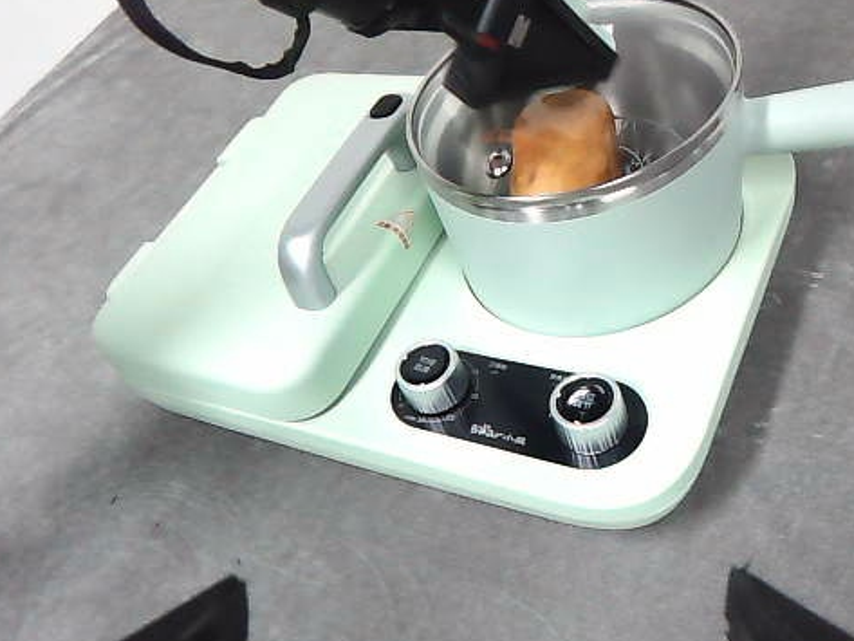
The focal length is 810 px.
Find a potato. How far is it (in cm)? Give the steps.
Position in the image: (562, 139)
Edges: (511, 145), (617, 136)
Size in the image = sqrt((617 - 511)**2 + (145 - 136)**2) = 106 px
True size ~ 5.0 cm
Distance = focal length * true size / size in the image = 810 * 5.0 / 106 = 38.2 cm
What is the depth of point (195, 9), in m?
0.916
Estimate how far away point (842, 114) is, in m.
0.367
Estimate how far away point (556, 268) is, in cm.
37.4
